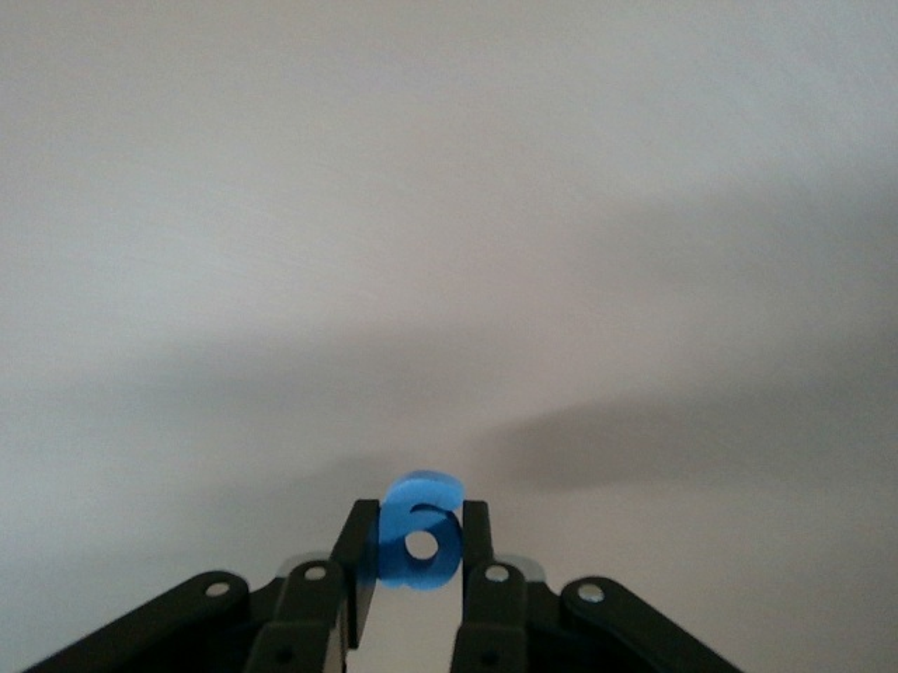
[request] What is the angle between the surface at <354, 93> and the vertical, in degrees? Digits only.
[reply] 90
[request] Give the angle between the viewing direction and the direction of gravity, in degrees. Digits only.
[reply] 13
